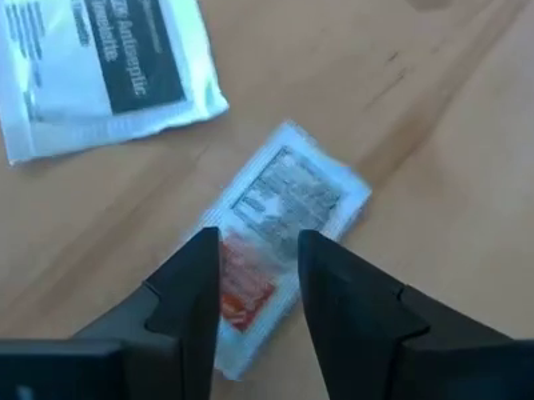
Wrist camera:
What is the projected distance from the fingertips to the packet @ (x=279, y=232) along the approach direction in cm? 1.4 cm.
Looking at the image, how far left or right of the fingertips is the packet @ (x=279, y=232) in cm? 0.5 cm to the right.
